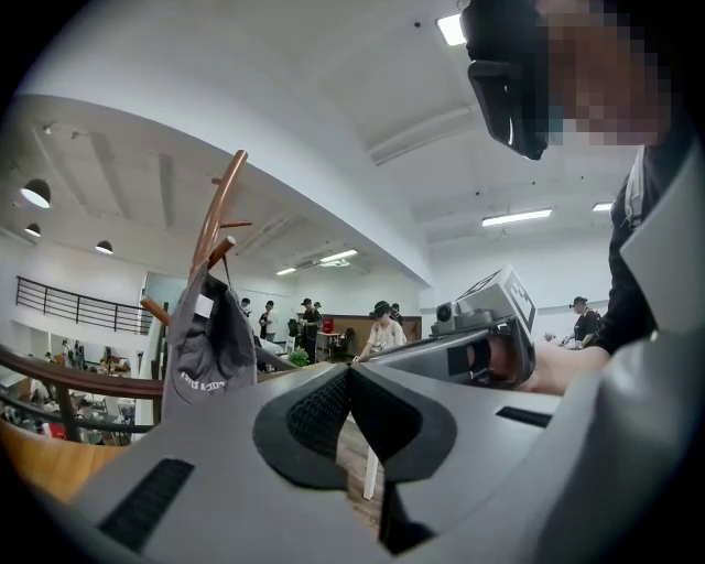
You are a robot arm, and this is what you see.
- Can you see the slim brown wooden coat stand?
= Yes.
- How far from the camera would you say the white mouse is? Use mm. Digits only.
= Not in view.
- depth from camera for the point at (358, 129)
Use mm. Digits only.
= 1619
